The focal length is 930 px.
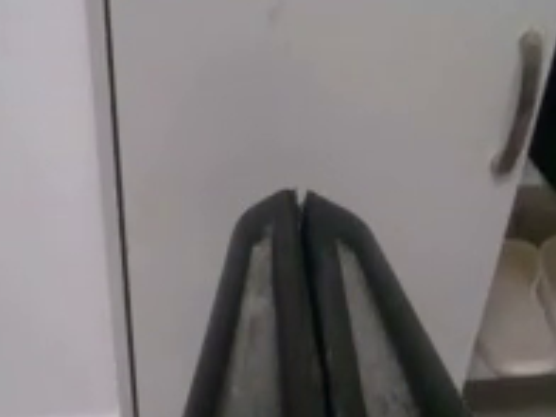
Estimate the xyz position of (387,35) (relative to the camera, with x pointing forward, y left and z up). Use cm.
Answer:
(41.2, -4.6, 7.4)

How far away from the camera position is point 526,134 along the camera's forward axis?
17.85 inches

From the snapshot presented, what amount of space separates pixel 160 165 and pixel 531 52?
0.174m

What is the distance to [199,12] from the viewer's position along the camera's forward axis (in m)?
0.386

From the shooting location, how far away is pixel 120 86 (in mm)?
398

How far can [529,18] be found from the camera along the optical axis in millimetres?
421

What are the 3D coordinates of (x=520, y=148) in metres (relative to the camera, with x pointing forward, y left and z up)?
(0.459, -0.116, 0.028)

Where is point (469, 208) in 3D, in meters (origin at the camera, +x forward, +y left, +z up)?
(0.484, -0.097, -0.001)

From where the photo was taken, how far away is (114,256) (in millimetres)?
452

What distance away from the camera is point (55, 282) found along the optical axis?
30.33 inches

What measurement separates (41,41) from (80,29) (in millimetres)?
28

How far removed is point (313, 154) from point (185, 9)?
0.097 meters

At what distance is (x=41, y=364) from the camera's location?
82.8cm

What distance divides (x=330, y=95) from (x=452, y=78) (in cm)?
5.7

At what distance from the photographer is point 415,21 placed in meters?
0.410

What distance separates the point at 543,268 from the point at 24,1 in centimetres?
43.0

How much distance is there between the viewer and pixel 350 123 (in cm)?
43.7
